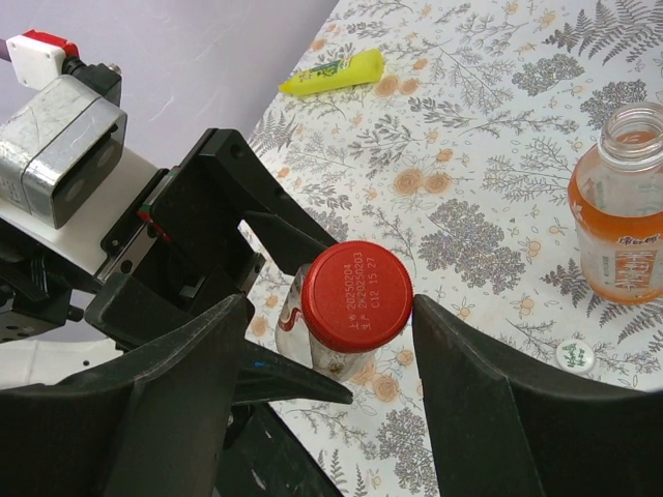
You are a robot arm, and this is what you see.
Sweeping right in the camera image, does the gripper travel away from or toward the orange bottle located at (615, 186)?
toward
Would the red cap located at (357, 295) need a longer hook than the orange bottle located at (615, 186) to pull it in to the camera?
no
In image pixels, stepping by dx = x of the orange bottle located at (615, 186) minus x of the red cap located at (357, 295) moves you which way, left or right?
right
